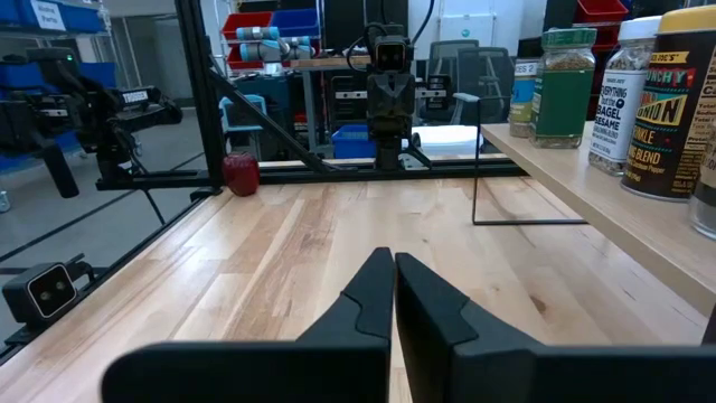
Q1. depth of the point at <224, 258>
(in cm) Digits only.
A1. 49.0

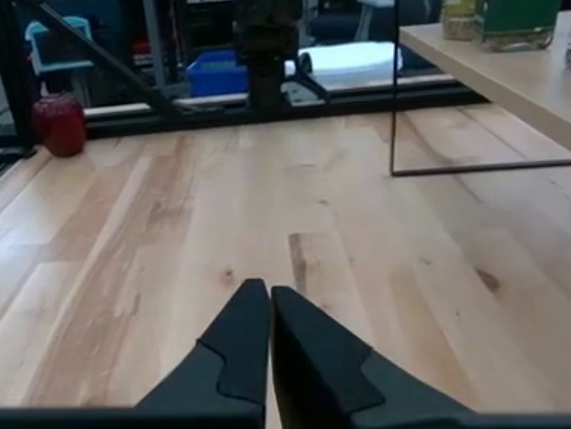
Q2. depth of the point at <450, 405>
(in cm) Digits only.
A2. 6.3

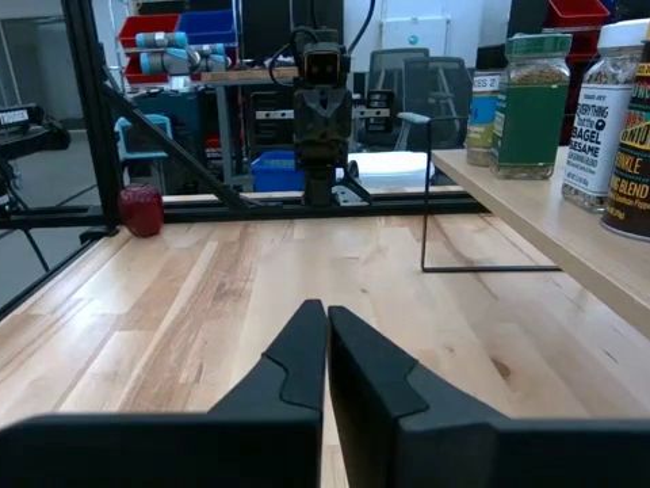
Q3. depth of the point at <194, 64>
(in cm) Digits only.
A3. 260.1

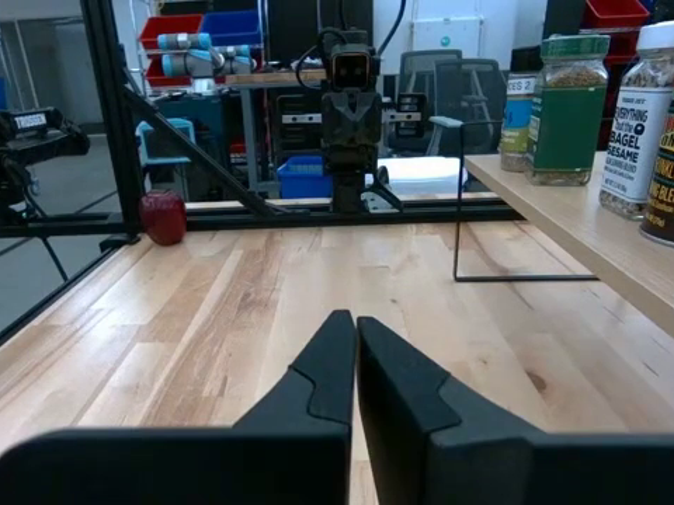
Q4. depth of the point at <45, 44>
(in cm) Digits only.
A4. 470.6

